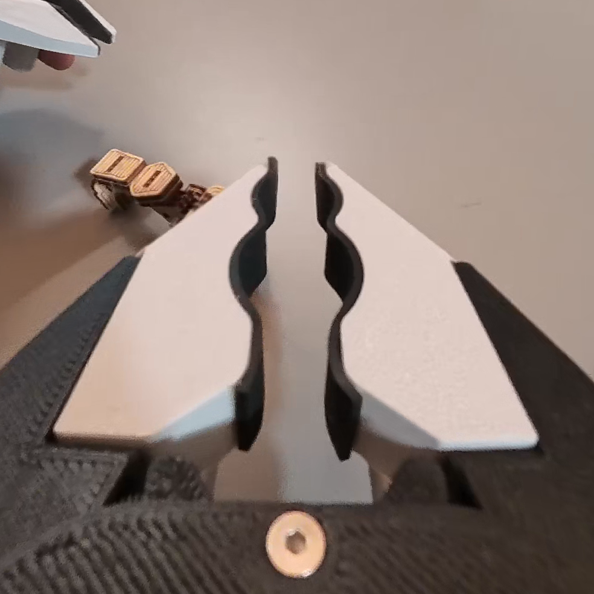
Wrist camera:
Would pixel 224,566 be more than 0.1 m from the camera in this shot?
No

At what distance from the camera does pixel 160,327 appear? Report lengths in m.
I'd estimate 0.082 m.

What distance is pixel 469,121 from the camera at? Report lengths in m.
0.224 m.

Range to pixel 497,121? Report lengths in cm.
Around 22.2 cm.

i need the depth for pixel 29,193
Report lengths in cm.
It's about 24.5 cm away.

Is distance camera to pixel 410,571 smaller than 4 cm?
No

